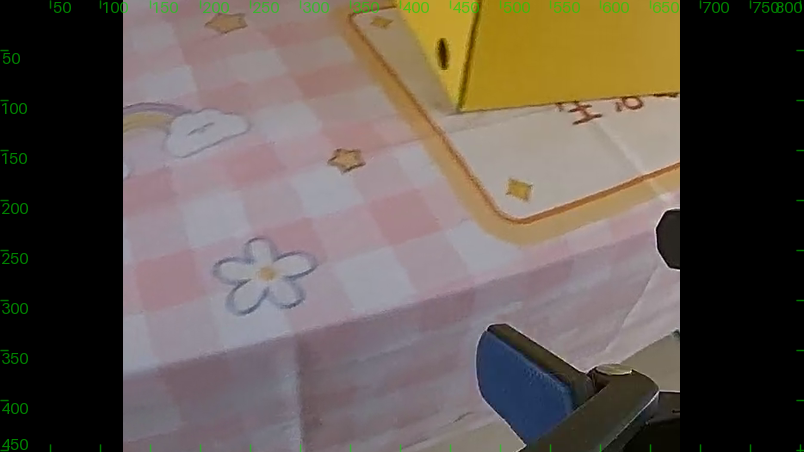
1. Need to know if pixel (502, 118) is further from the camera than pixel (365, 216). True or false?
True.
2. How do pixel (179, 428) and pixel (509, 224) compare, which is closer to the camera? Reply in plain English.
Pixel (179, 428), I think.
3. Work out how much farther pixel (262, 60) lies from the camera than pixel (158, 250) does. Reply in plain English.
Pixel (262, 60) is farther by 9.7 centimetres.
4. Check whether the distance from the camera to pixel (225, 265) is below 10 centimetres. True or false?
False.
